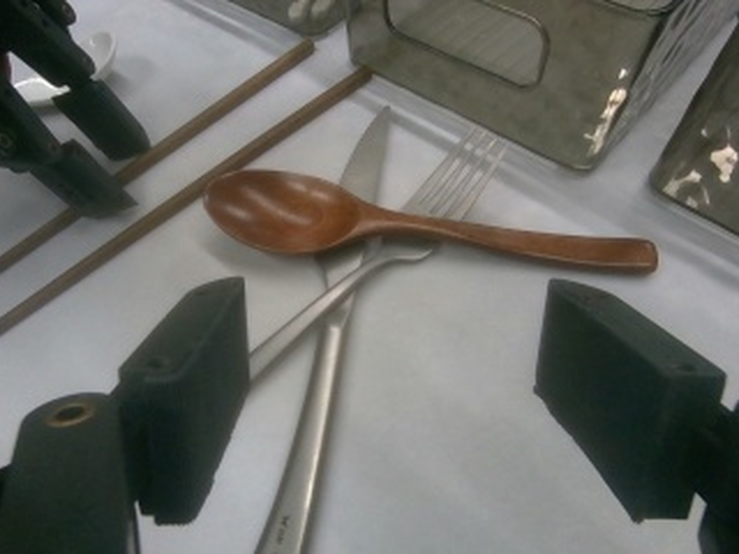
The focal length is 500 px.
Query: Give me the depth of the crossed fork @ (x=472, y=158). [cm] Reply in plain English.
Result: 24.1 centimetres or so.
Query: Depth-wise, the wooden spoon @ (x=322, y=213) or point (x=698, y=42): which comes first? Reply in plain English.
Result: That would be the wooden spoon @ (x=322, y=213).
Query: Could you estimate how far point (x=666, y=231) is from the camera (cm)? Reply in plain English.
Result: Its depth is about 21.3 centimetres.
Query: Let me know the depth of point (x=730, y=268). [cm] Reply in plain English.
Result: Roughly 20.2 centimetres.
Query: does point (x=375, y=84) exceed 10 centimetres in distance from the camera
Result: yes
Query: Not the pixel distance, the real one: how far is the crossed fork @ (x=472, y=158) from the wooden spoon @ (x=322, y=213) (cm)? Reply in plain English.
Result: It's about 8.3 centimetres.
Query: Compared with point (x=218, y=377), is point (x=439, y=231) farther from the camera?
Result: yes
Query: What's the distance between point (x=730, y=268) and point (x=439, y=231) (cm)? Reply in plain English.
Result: I'd say 11.5 centimetres.
